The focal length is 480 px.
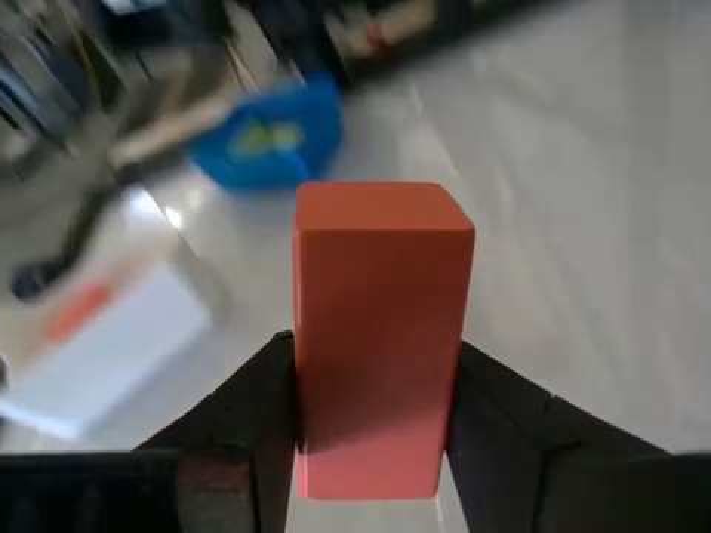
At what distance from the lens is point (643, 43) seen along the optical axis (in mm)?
426

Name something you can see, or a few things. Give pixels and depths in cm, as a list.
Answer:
- small red rectangular block (375, 333): 8.2 cm

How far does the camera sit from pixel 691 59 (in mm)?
391

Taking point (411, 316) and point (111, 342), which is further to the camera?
point (111, 342)

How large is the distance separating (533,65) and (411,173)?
166mm

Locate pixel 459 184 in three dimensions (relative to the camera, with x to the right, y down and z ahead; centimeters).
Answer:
(8.5, -6.8, 40.3)

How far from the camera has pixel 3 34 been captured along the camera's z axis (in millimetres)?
3308

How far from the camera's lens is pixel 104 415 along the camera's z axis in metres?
0.388

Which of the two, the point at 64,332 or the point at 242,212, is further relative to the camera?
the point at 242,212

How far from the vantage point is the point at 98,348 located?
357mm

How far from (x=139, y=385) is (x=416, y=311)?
0.381m

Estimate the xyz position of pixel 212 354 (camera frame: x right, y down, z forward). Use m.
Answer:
(-0.118, 0.073, 0.387)

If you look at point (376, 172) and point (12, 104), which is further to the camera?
point (12, 104)

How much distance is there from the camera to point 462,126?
0.452 metres

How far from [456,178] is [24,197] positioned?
3.711 meters

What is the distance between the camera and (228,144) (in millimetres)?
559

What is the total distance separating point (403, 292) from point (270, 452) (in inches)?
1.27

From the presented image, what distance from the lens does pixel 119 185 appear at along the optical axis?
66.0 cm
